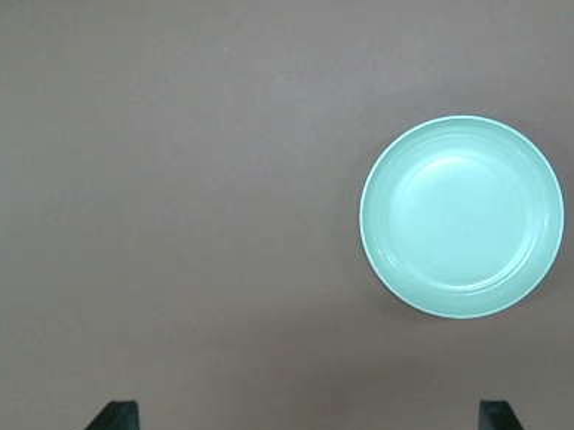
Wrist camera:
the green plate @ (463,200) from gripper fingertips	433 mm
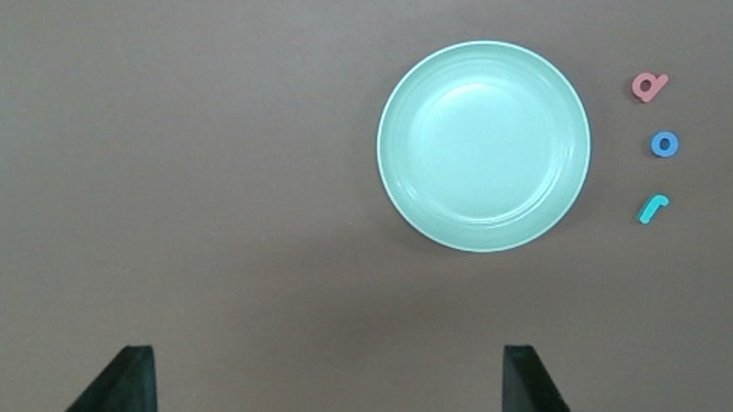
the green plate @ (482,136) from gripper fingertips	424 mm
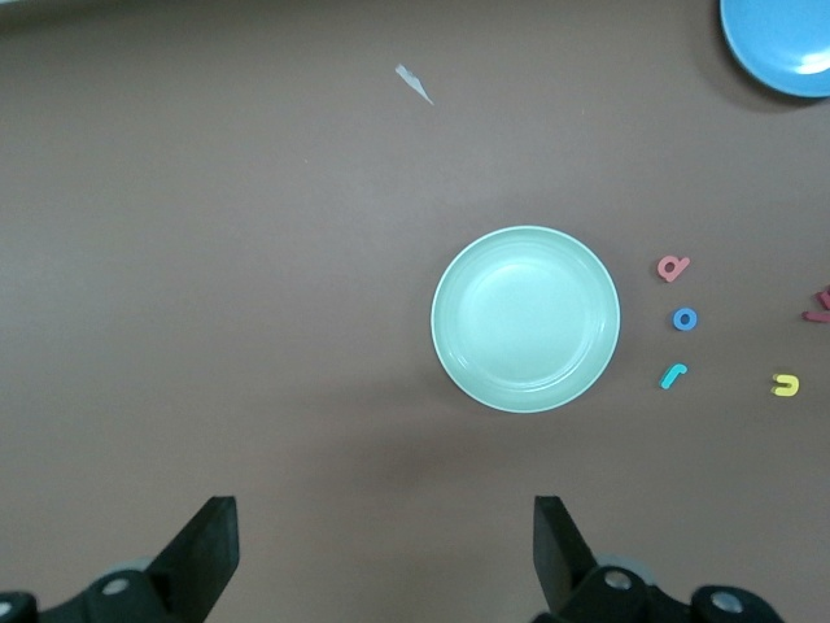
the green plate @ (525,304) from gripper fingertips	408 mm
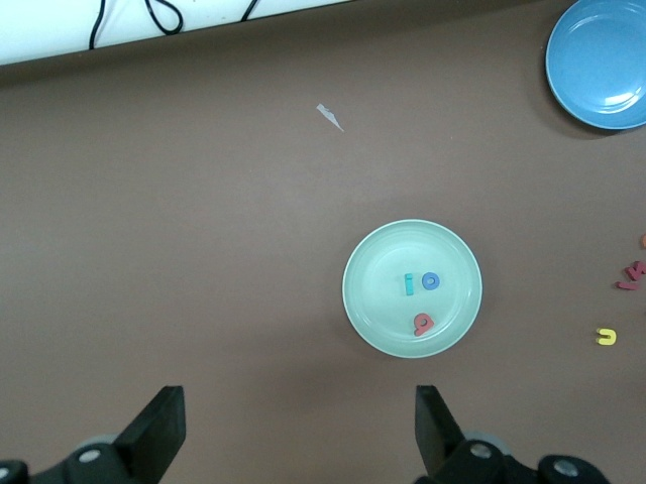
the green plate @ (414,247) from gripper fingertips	432 mm
